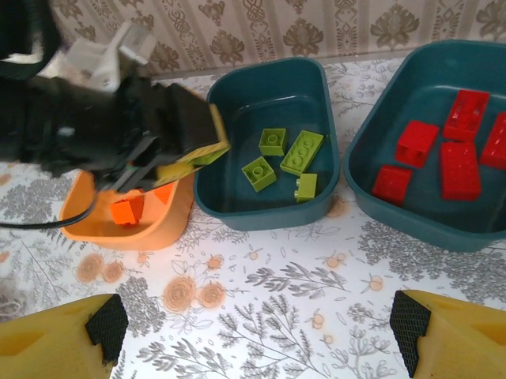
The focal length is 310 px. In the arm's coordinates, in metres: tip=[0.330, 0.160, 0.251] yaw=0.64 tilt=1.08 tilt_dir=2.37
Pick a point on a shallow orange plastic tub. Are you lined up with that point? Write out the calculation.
Shallow orange plastic tub: at (142, 236)
Where the gripper would land if lowered vertically: (330, 371)
Offset right in the picture ≈ -0.177 m
Offset up in the picture ≈ 0.128 m
Picture right, in the arm's axes = (cos(yaw), sin(yaw)) = (cos(0.64), sin(0.64)) = (0.802, 0.597)
Picture up, in the arm's axes = (-sin(yaw), cos(yaw)) = (-0.597, 0.802)
Move = offset right * picture right + offset up * picture up = -0.177 * (0.802, 0.597) + 0.128 * (-0.597, 0.802) = (-0.218, -0.003) m
Goal = tip + move = (0.330, 0.160) + (-0.218, -0.003) = (0.112, 0.157) m
Distance to move = sqrt((-0.218)^2 + (-0.003)^2) = 0.218 m
Lined up (within 0.02 m)? 0.218 >= 0.02, so no
